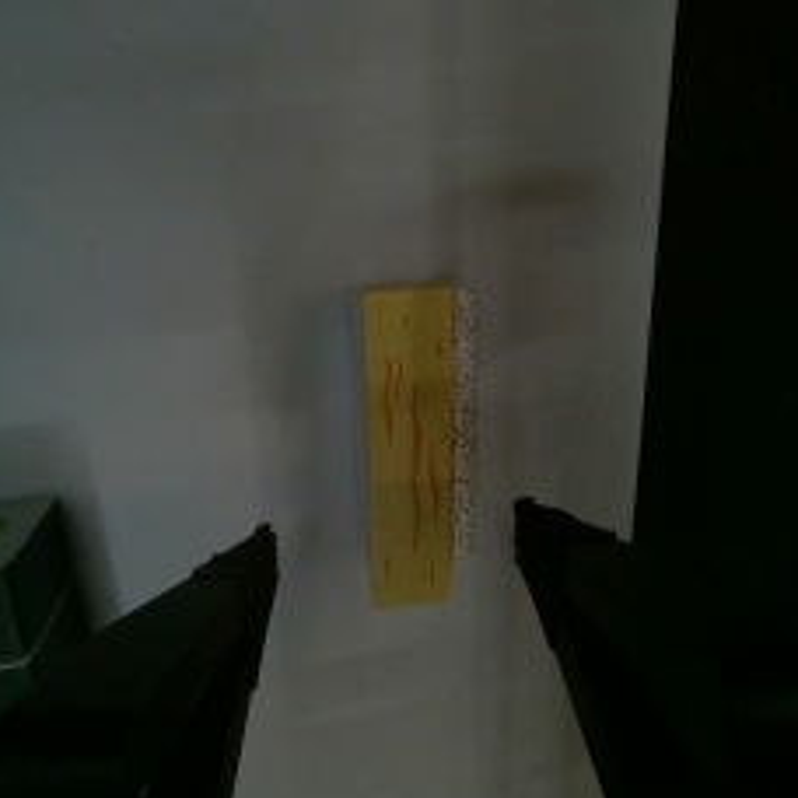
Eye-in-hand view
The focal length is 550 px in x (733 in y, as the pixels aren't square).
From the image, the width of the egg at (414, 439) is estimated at 2.6 centimetres.
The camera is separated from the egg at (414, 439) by 16.4 centimetres.
